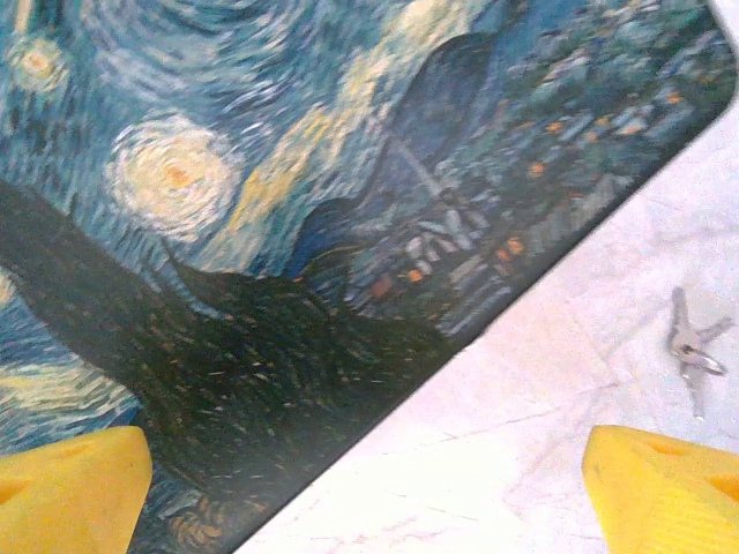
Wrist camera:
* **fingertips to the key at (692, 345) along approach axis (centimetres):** 14.4
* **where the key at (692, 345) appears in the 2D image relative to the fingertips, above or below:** above
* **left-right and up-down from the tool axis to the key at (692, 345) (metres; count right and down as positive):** +0.186, +0.074
